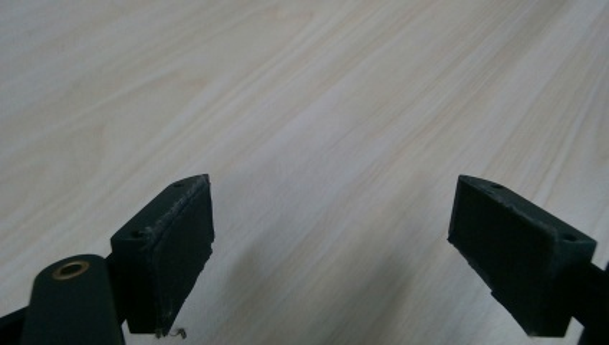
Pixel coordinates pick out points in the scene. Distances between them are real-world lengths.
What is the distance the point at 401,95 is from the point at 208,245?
0.383 ft

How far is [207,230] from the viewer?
9.3 cm

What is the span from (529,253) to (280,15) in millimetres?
178

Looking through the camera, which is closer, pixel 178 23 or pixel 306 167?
pixel 306 167

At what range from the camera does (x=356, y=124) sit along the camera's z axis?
0.150 metres

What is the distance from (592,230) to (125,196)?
7.63 inches

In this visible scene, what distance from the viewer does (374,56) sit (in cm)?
17.2

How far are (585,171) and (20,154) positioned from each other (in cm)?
25.6

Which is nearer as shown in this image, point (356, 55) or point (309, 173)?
point (309, 173)

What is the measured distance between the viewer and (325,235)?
0.124m

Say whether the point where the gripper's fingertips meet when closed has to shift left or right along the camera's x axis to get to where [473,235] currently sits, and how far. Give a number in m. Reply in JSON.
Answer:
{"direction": "right", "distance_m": 0.037}

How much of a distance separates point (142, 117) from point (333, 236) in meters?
0.109

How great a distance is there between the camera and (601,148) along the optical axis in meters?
0.144

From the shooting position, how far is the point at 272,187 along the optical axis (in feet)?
0.440

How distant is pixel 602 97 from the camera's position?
0.522 feet

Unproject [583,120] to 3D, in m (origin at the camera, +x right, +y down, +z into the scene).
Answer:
(0.138, -0.026, 0.152)

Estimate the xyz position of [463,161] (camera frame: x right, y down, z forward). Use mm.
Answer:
(73, -5, 141)

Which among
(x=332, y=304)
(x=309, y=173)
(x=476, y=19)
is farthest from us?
(x=476, y=19)

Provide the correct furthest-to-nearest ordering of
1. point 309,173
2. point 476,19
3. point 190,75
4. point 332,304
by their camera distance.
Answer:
1. point 476,19
2. point 190,75
3. point 309,173
4. point 332,304

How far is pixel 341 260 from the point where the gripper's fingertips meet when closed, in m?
0.029

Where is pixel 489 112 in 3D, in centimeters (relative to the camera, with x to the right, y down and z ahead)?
(9.3, -2.9, 15.4)

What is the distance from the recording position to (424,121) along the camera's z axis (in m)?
0.151

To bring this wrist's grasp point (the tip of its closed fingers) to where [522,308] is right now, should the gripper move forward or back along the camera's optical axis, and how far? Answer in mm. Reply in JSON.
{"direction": "back", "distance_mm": 40}

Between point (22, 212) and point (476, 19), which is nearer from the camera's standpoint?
point (22, 212)

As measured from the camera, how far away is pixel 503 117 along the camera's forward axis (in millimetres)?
153

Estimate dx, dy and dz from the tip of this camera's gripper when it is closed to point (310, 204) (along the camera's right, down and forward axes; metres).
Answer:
(-0.007, 0.007, 0.018)

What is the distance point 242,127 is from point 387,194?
7.4 cm
